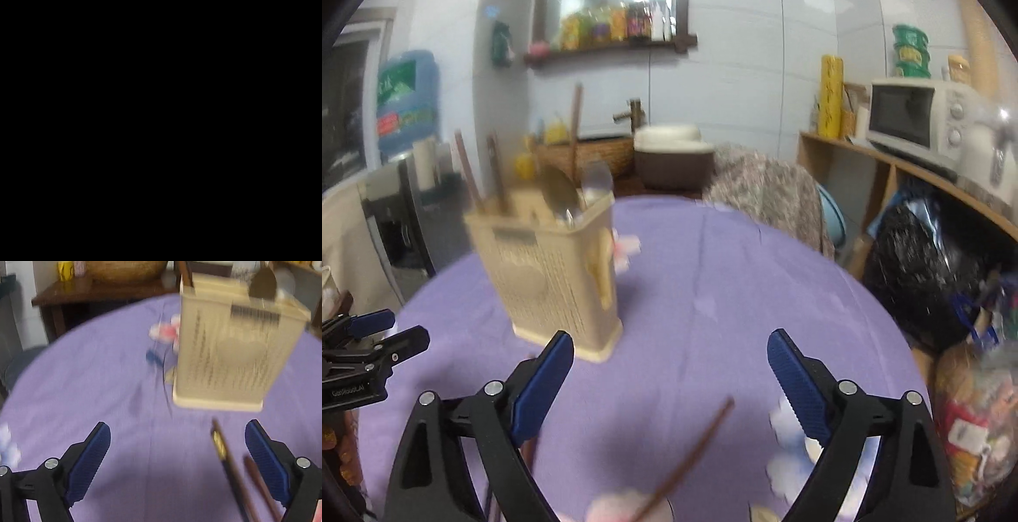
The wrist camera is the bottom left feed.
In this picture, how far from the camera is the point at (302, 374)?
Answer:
32.1 cm
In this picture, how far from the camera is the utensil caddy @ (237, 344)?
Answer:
18.8 cm
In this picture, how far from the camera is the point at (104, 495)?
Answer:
17.7 cm
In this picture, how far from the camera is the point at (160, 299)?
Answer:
48.7 cm
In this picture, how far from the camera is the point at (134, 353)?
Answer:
34.3 cm
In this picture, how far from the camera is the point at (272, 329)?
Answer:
16.8 cm
